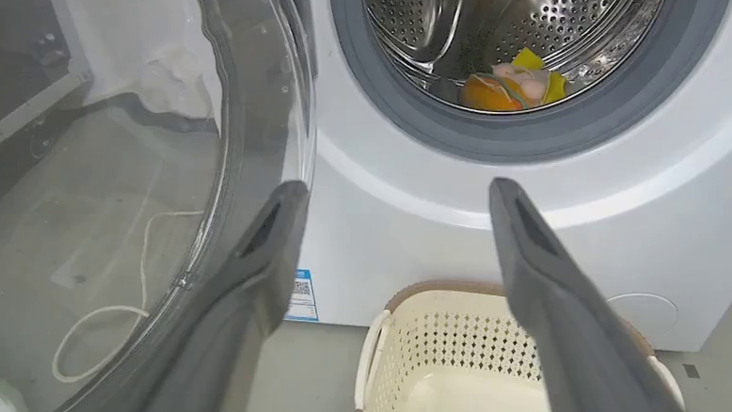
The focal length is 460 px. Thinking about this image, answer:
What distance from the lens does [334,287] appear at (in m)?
0.64

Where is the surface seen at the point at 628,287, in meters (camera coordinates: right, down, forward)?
(0.318, 0.101, 0.546)

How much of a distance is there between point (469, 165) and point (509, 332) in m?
0.24

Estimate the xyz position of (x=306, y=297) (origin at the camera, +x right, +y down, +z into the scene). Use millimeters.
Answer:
(-82, 125, 655)

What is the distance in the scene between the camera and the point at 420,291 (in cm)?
57.0

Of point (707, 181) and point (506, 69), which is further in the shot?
point (506, 69)

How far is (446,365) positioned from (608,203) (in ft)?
1.01

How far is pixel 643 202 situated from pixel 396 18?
0.50 metres

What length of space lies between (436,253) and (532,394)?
0.781 feet

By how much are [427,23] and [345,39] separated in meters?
0.40

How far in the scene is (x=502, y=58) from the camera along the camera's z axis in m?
0.75

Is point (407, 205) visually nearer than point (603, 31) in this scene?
Yes

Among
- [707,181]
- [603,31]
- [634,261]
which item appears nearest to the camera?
[707,181]

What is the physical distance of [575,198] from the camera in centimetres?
49.4

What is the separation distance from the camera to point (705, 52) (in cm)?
38.0

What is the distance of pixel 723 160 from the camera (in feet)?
1.36

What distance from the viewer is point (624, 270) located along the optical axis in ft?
1.74

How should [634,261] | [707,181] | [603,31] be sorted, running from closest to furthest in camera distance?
[707,181] < [634,261] < [603,31]

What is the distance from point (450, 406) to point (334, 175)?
34.1cm

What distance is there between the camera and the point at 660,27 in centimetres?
39.6

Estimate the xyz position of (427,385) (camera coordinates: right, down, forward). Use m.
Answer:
(0.082, 0.239, 0.633)

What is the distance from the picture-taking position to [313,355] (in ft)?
2.27

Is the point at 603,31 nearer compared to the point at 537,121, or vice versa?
the point at 537,121
